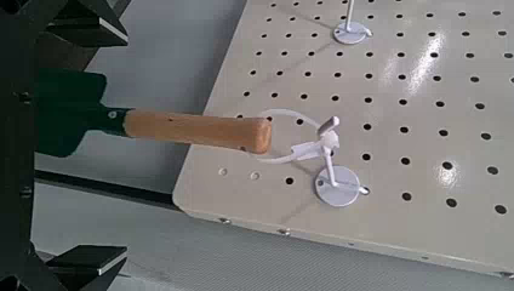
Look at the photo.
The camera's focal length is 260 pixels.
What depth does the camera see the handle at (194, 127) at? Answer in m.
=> Approximately 0.146 meters.
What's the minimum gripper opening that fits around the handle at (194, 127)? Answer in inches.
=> Approximately 0.6 inches.
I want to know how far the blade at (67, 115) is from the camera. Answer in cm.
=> Approximately 16.8 centimeters.
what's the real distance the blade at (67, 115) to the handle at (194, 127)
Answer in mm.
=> Approximately 91 millimeters.
